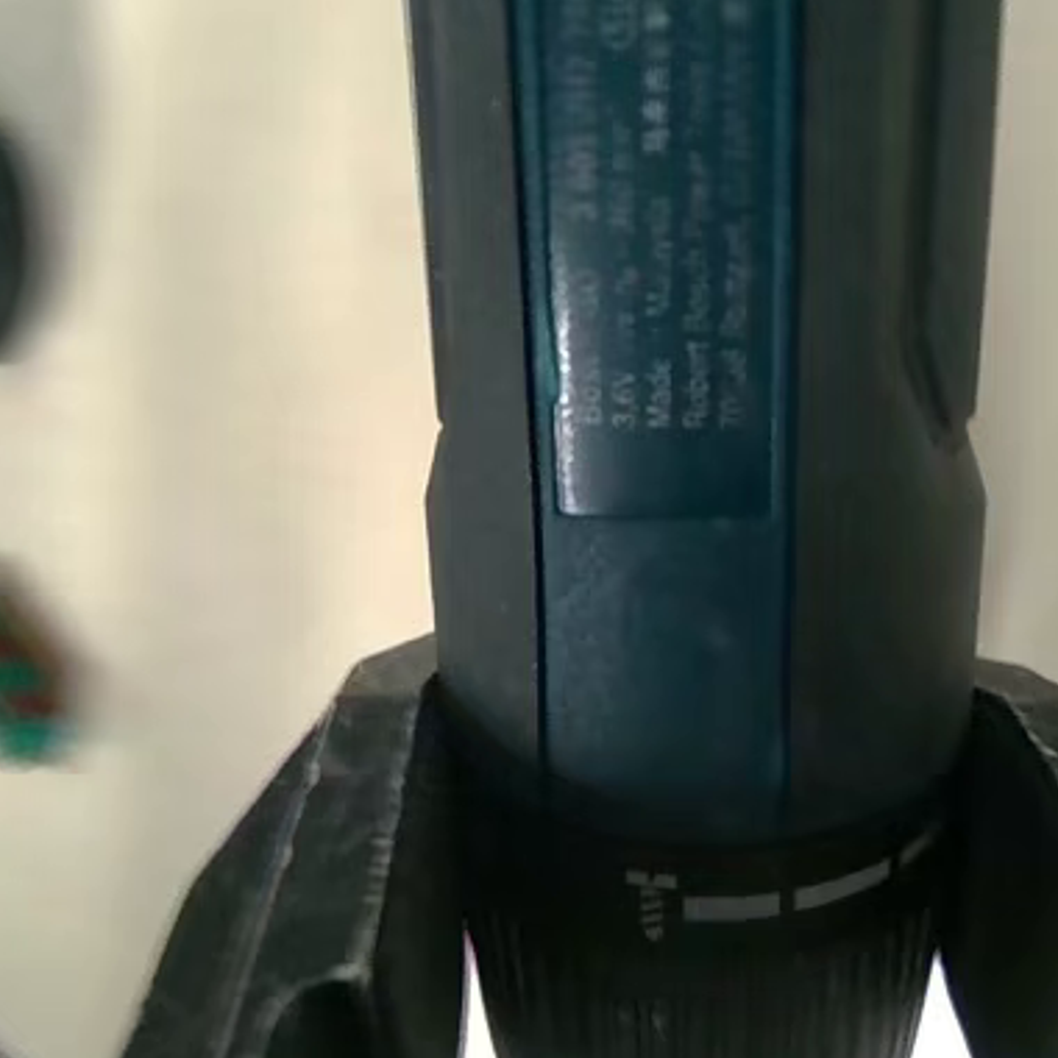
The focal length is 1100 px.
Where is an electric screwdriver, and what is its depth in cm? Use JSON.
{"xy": [708, 98], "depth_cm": 5.7}
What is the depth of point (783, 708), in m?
0.07
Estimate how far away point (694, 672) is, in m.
0.06
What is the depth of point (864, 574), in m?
0.06
